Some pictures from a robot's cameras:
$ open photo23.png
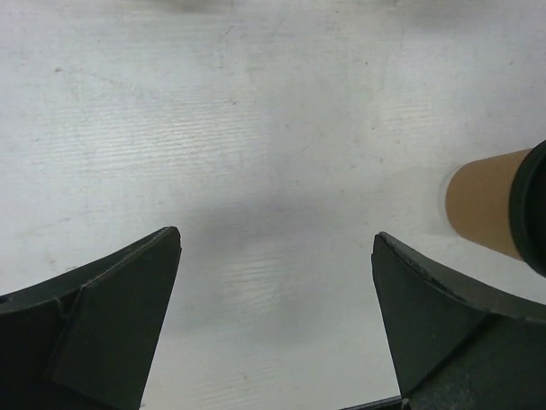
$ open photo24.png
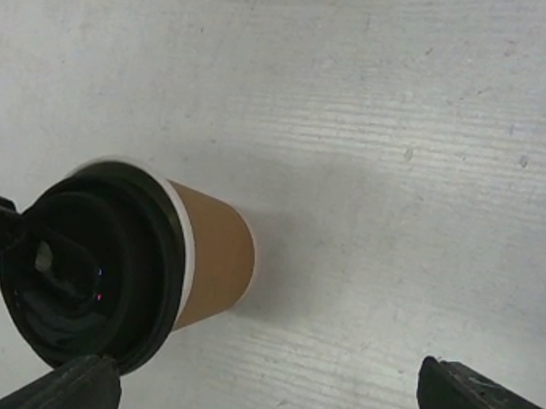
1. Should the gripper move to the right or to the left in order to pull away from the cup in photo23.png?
Left
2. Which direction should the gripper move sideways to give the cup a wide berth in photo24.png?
Right
